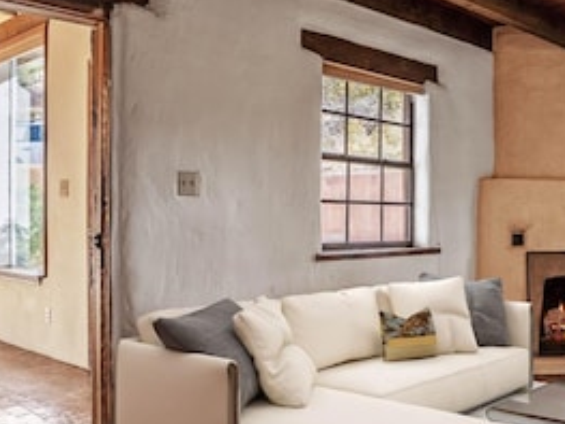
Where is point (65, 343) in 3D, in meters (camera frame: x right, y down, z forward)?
(-1.59, 0.99, 6.06)

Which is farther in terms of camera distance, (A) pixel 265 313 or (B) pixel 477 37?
(B) pixel 477 37

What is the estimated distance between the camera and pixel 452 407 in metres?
3.92

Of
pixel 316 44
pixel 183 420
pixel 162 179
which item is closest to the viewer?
pixel 183 420

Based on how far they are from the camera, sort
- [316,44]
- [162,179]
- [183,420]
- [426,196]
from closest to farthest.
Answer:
1. [183,420]
2. [162,179]
3. [316,44]
4. [426,196]

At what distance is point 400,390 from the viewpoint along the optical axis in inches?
144

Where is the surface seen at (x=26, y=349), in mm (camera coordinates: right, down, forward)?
(-2025, 1122, 6592)

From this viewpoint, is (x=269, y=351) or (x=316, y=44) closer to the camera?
(x=269, y=351)

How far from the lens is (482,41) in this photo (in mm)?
5879

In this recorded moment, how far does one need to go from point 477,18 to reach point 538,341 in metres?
2.60

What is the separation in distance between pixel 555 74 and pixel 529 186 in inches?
38.6

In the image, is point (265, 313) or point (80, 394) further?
point (80, 394)

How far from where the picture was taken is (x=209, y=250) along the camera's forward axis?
13.5 ft

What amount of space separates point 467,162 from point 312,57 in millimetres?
1781

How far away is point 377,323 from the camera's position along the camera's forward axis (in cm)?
435

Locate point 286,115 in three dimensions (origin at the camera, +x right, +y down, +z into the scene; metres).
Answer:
(0.04, -0.57, 4.48)

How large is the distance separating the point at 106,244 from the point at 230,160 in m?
0.82

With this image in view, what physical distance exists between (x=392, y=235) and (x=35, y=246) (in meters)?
3.00

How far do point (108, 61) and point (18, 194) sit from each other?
3.32m

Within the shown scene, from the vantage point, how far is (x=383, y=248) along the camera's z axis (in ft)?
17.5

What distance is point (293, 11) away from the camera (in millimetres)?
4517

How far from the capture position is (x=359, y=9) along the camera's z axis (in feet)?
16.2

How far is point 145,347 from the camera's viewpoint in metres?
3.52
